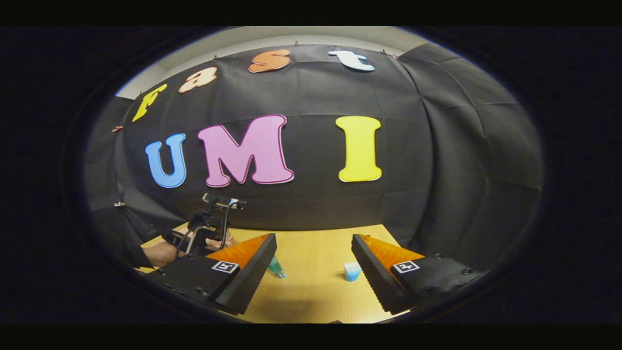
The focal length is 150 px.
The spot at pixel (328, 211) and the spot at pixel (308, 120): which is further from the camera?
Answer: The spot at pixel (328, 211) is further.
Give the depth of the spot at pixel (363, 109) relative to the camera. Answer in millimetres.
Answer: Around 428 mm.
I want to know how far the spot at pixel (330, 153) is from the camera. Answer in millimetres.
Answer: The depth is 485 mm.
